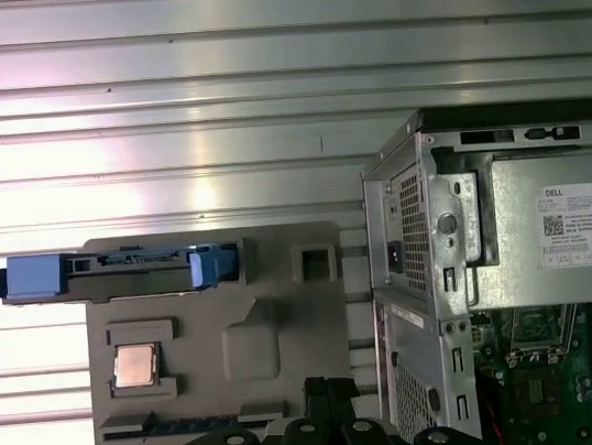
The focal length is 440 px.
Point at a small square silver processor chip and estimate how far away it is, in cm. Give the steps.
Pixel: (136, 361)
Edge pixels: (114, 365), (156, 365)
Span in the image = 156 − 114 = 42 px
Actual span ≈ 3.4 cm
Distance = focal length × actual span / span in the image = 440 × 3.4 / 42 = 35.6 cm
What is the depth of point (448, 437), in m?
0.109
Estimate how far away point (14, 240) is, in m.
0.375
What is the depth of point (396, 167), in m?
0.301
